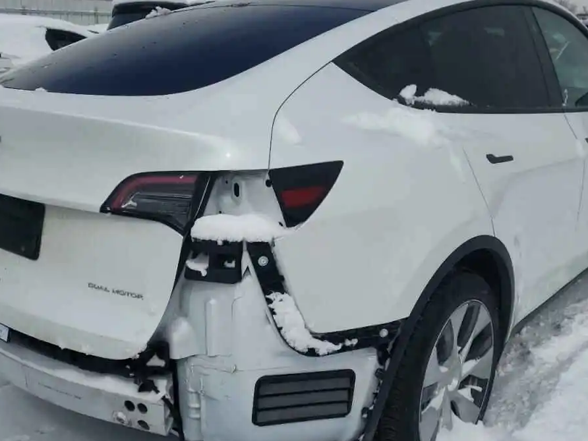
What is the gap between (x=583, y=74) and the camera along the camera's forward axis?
3.68 meters

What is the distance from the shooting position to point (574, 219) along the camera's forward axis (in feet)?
10.8

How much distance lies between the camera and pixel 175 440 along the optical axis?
9.01 feet

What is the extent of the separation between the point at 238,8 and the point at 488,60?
3.50ft

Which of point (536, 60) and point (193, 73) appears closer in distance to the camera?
point (193, 73)

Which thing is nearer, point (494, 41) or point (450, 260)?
point (450, 260)

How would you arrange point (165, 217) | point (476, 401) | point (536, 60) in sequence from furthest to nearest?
point (536, 60), point (476, 401), point (165, 217)

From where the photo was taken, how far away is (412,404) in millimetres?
2230

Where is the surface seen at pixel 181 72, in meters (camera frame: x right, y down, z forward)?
(-0.35, -0.47, 2.21)

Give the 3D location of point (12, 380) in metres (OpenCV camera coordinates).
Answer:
(-0.91, 0.52, 2.27)

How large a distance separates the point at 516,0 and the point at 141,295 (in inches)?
92.2

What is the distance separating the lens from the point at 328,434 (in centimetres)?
208

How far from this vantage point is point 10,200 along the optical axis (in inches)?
85.2

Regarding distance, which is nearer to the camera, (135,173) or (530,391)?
(135,173)

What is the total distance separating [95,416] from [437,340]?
1113 mm

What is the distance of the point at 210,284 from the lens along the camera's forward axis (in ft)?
6.08

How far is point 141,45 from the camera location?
260cm

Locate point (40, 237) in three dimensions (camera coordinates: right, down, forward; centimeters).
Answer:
(-76, 5, 209)

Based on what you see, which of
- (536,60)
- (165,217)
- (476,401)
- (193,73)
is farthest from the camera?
(536,60)

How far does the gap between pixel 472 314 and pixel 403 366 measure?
470mm

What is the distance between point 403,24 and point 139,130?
1.13 m

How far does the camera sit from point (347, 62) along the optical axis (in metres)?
2.24

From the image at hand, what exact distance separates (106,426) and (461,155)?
1.76 m
